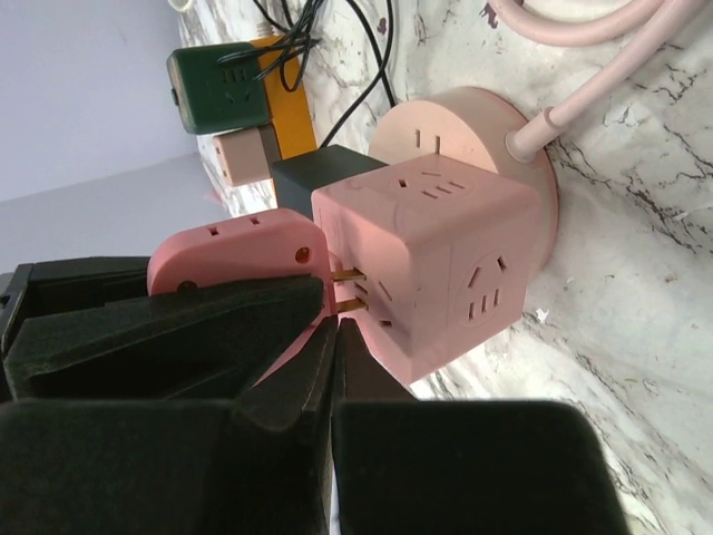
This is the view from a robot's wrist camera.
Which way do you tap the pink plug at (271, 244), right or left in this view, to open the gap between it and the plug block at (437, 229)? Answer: Left.
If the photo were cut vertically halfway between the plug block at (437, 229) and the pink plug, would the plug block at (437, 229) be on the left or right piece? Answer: Right.
